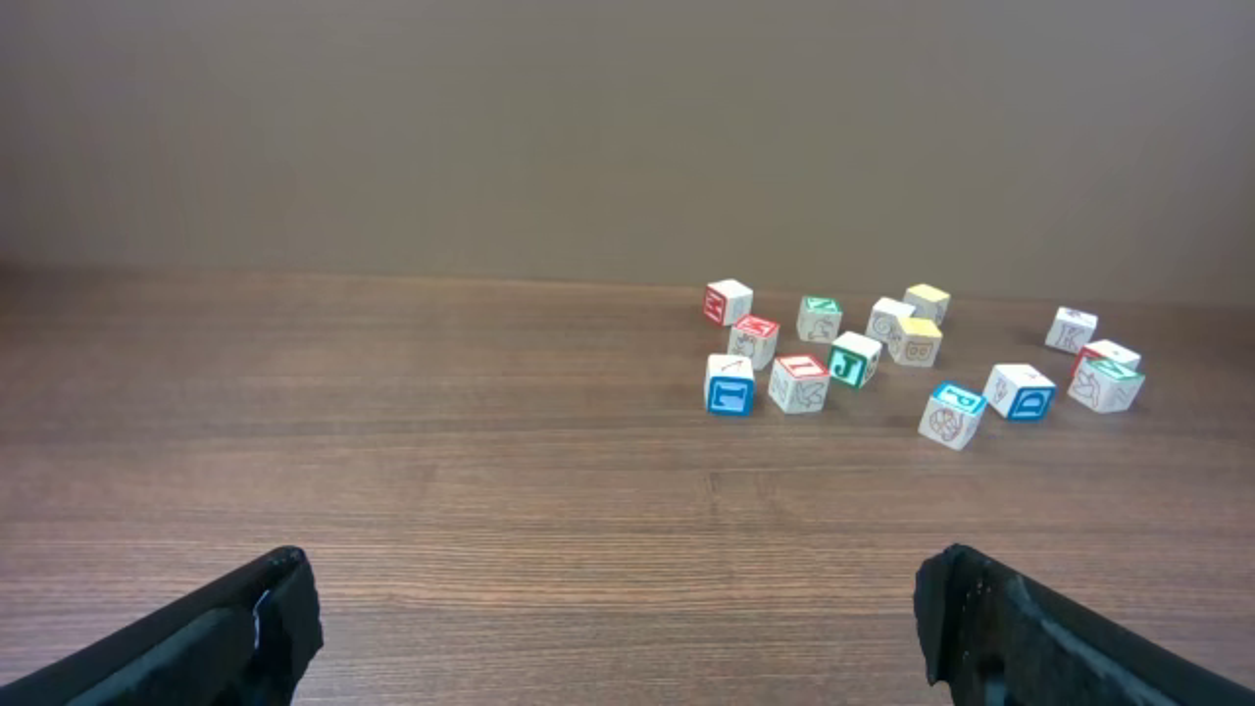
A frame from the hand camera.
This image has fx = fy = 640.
Q: With the gripper camera view in mind, would the white cube at <799, 373> be narrower than 1.2 in?
[A] Yes [B] No
A: B
Q: For the yellow-topped cube at <930, 301> to reach the location of the white cube at <799, 373>, what distances along the camera's left/right, up/down and forward/back are needed?
[A] 6 in to the left; 2 in up; 5 in back [B] 6 in to the right; 2 in down; 5 in back [C] 6 in to the left; 2 in down; 5 in back [D] 6 in to the right; 2 in up; 5 in back
A: C
Q: Horizontal centring check: should the red drawing at <944, 420> move left or right, with the camera held still?
[A] right [B] left
A: B
Q: Is the yellow-topped cube at <930, 301> down or up from the red drawing at <944, 420> as it appears in the image?
[A] up [B] down
A: A
